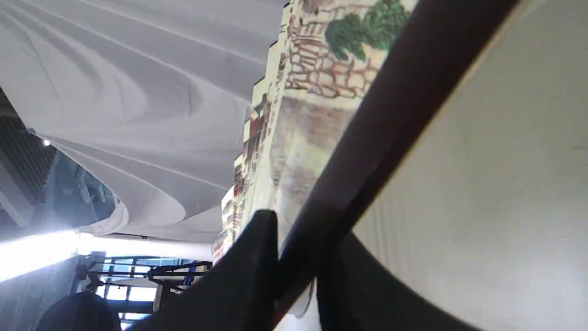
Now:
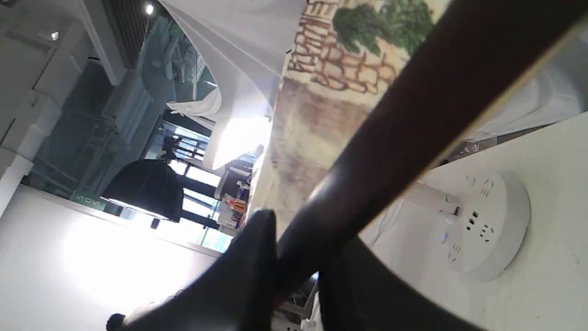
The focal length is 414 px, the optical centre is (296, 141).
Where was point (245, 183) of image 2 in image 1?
[179, 288]
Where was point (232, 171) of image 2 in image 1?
[161, 281]
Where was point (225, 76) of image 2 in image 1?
[127, 189]
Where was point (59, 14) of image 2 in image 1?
out of view
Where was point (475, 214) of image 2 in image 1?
hidden
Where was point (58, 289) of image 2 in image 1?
out of view
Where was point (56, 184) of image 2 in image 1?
out of view
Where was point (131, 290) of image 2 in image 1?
out of view
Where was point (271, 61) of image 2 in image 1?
[166, 161]
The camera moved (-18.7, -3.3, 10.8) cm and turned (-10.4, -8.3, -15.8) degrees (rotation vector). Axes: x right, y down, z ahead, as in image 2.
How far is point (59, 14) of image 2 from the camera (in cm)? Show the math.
Match in image 1: out of view, so can't triangulate
Depth ≈ 412.5 cm
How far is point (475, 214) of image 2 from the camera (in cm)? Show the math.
Match in image 1: hidden, so can't triangulate
Depth ≈ 52.9 cm
